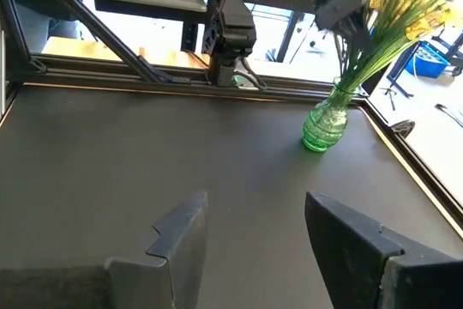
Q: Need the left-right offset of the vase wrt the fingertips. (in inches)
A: right 5.8
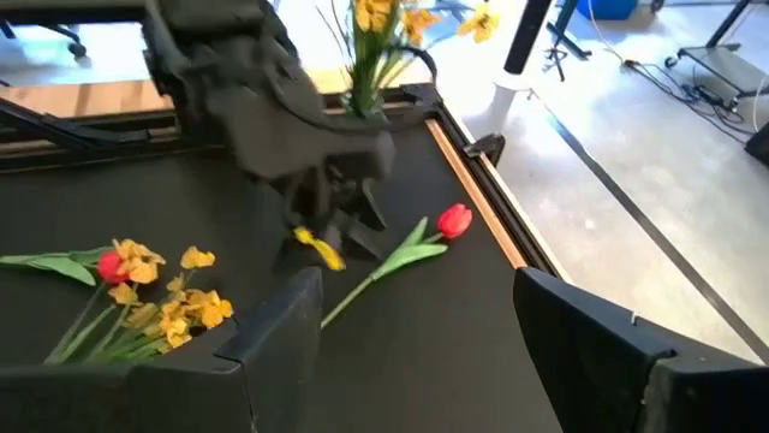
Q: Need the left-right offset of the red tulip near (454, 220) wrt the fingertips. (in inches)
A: right 2.7
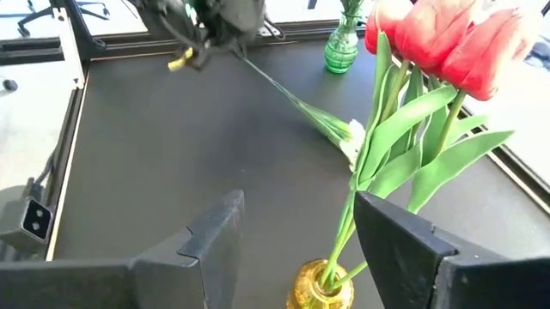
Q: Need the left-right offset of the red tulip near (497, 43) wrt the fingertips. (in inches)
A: right 3.3
